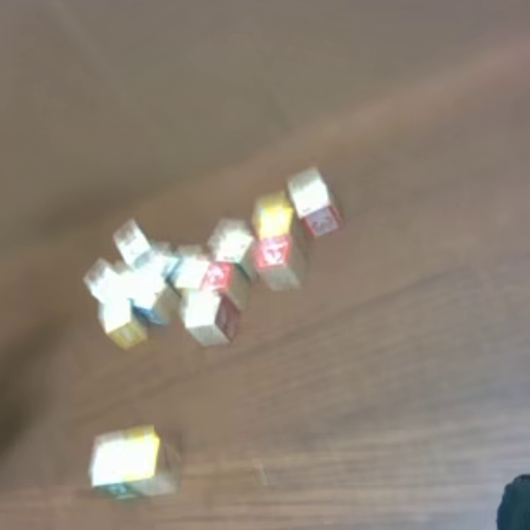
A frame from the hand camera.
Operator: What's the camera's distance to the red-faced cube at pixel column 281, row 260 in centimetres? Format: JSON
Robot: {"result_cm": 45.4}
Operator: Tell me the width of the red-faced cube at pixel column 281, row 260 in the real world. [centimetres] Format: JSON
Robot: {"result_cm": 4.2}
